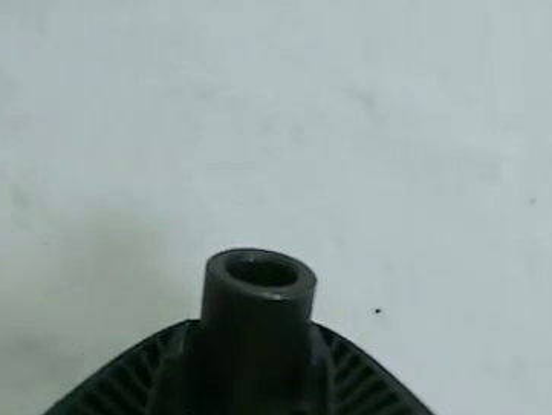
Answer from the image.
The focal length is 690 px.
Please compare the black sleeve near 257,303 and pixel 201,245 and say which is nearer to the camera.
black sleeve near 257,303
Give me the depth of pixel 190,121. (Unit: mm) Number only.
172
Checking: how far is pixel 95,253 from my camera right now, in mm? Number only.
163
